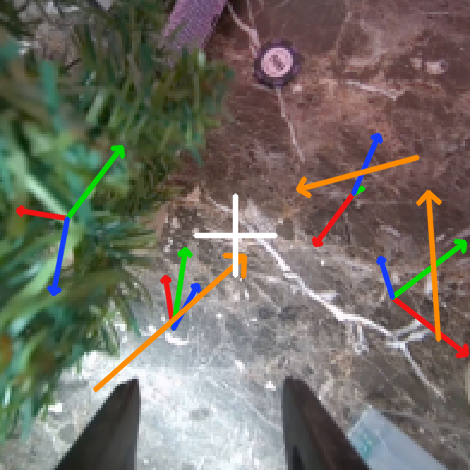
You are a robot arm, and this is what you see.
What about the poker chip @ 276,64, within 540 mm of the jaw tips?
Yes
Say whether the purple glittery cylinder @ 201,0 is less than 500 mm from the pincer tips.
Yes
